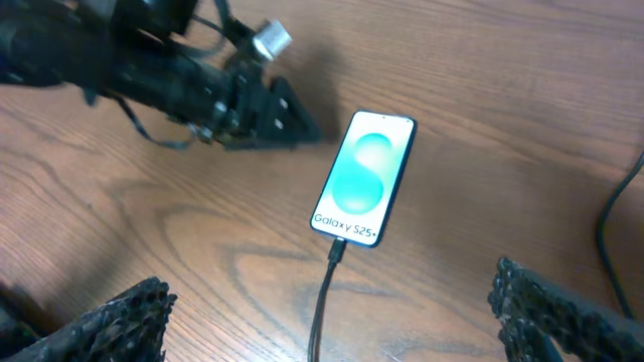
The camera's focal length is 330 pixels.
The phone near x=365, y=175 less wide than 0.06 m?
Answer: Nope.
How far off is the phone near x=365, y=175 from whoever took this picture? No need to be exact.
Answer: Somewhere near 35 cm.
